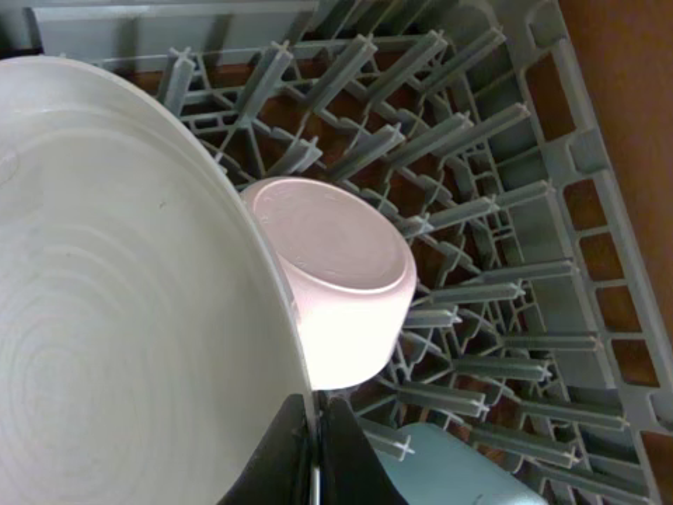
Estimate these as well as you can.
Question: Depth to the spot at [499, 37], please. Use cm. Number only.
Answer: 31.1

Question: Need to know how much deeper the spot at [415, 122] is than the spot at [62, 89]. Use cm. Number only.
Answer: 23.3

Question: Now determine: the spot at [533, 201] or the spot at [100, 180], which is farther from the camera?
Answer: spot at [533, 201]

Question: Checking: how far is the spot at [94, 425] from my camera right now? Use cm. Number only.
Answer: 13.1

